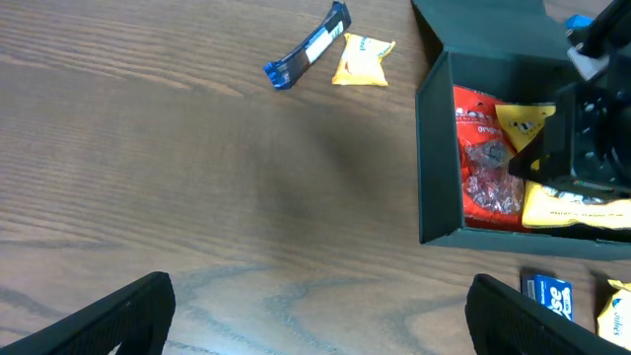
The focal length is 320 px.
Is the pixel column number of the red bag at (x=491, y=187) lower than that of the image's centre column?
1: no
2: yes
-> 1: no
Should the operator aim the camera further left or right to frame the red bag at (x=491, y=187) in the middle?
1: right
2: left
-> 1: right
